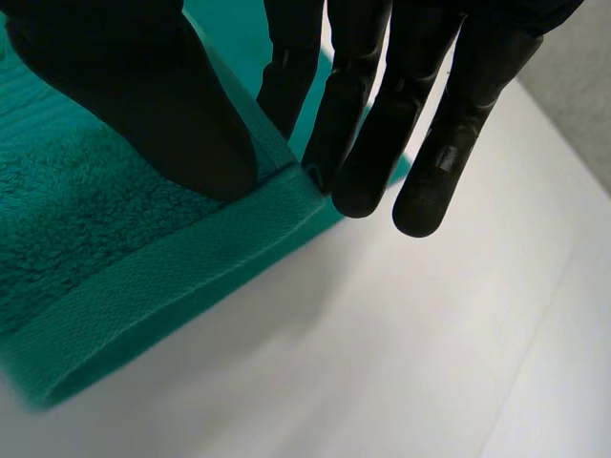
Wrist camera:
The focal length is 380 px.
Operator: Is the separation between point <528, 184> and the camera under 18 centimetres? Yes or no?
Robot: no
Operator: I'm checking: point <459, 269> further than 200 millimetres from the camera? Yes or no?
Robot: yes
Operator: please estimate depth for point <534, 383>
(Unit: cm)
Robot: about 28.5 centimetres
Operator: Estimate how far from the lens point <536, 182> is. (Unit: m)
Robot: about 0.428 metres
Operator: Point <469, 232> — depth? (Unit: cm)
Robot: about 31.4 centimetres
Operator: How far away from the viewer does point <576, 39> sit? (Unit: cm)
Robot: about 53.1 centimetres
